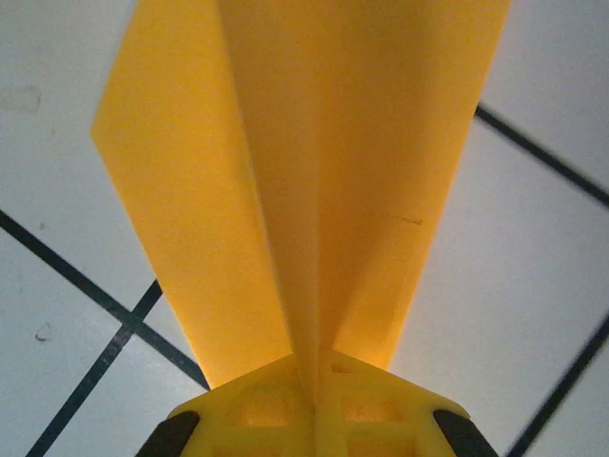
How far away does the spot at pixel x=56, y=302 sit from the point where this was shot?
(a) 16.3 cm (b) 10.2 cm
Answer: (b)
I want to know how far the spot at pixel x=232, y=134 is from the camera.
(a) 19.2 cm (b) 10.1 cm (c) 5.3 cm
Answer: (b)
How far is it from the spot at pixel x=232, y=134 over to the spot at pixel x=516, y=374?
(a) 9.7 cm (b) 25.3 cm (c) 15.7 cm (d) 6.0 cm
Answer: (a)
